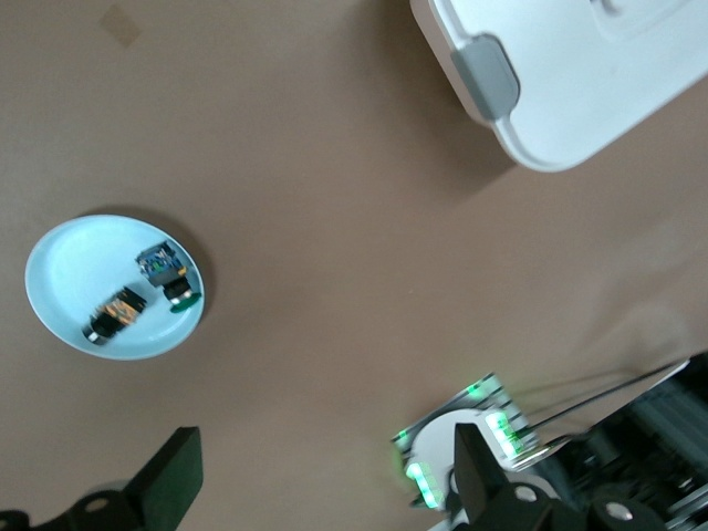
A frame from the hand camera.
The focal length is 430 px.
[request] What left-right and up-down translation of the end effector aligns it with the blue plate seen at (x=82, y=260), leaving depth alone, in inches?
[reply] Shift 11.9 inches to the left and 1.8 inches up.
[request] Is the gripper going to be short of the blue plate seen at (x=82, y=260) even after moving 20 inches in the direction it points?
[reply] No
